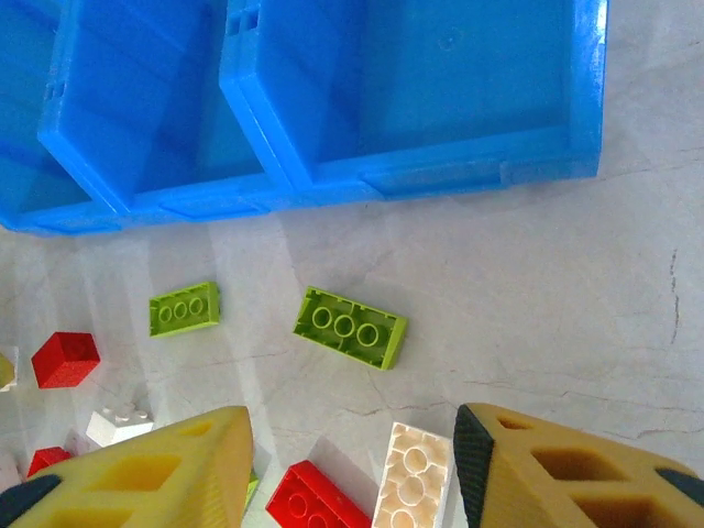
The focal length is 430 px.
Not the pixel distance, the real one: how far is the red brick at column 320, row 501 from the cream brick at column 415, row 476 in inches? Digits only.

2.3

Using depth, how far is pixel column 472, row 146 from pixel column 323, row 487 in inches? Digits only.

8.1

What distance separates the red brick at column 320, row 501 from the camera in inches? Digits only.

9.6

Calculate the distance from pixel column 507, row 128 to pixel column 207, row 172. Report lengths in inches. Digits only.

9.2

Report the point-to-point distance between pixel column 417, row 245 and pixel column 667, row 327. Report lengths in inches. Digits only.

5.2

